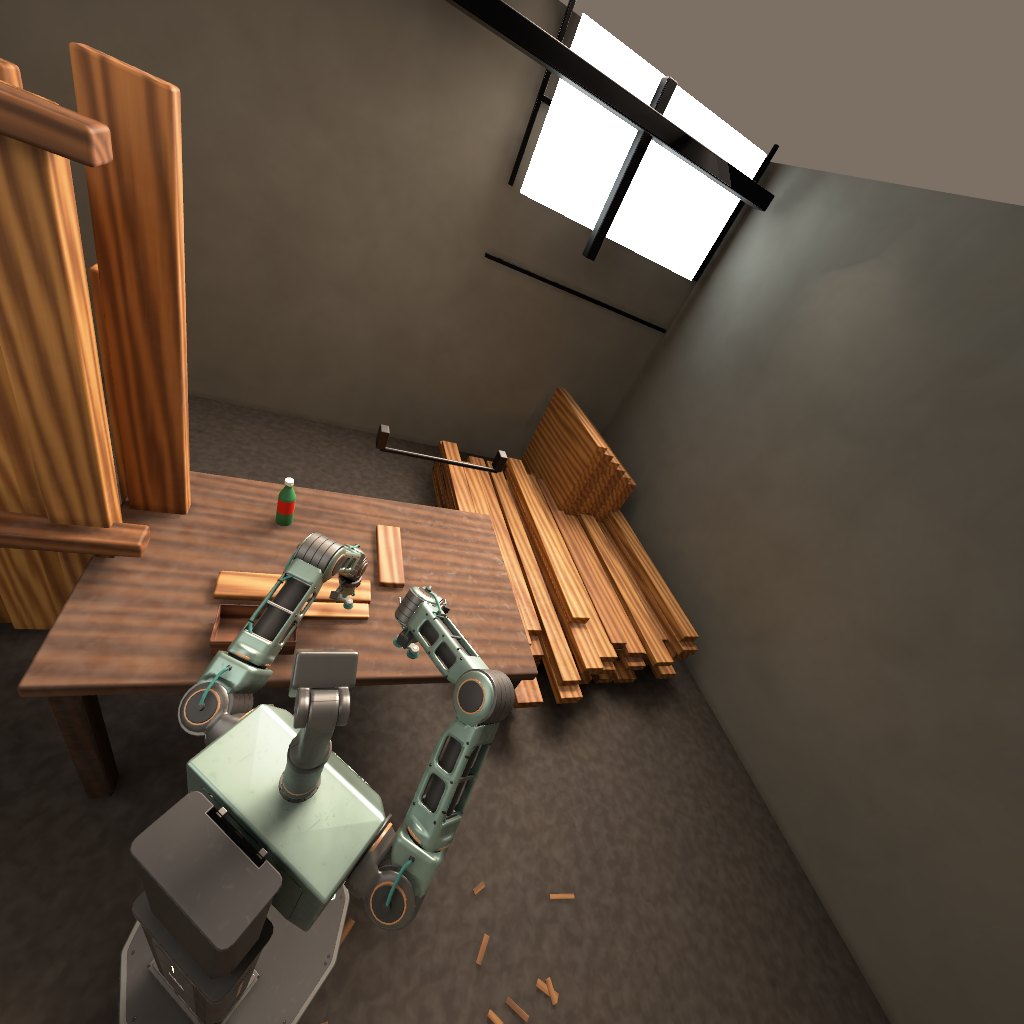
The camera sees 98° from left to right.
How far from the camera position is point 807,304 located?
2781 mm

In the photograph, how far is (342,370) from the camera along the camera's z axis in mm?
3418

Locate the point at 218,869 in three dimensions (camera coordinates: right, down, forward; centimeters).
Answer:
(-41.3, 50.3, 62.3)

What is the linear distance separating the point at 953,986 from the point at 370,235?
477.3 cm

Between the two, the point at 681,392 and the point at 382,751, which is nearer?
the point at 382,751

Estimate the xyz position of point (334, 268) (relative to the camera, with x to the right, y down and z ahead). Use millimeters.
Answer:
(-1185, -1625, 2954)

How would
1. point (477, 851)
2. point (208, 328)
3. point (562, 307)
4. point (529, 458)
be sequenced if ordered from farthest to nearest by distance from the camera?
point (529, 458), point (562, 307), point (208, 328), point (477, 851)

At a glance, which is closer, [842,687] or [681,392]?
[842,687]

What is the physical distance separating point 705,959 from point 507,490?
2761mm

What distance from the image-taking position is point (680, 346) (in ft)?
12.169

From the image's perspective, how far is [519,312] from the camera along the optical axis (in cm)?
345.1

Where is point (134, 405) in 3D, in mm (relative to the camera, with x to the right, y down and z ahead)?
(-1103, -311, 1294)

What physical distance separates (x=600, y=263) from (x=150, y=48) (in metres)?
2.735

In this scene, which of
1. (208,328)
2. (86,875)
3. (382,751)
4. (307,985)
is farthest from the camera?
(208,328)

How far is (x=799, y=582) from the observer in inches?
102.15

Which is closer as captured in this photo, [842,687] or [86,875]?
[86,875]

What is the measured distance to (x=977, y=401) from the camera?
6.595 ft

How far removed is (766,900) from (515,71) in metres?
4.603

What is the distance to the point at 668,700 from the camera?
9.500 feet

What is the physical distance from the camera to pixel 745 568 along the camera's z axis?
2911mm

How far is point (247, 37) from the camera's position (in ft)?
7.232

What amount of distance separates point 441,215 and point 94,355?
248.6cm

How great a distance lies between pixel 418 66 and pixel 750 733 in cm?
429.8
